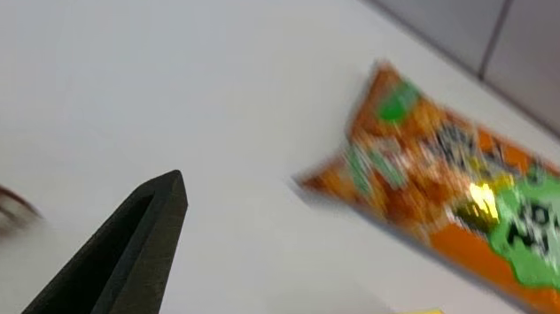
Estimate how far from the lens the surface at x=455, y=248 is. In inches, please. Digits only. 13.4
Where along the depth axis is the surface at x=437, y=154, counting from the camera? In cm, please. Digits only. 36.0
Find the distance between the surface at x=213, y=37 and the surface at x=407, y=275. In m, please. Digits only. 0.228
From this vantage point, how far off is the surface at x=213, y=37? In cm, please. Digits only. 44.6
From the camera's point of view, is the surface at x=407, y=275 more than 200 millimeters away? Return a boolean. true
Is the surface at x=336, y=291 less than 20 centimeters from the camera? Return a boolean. false
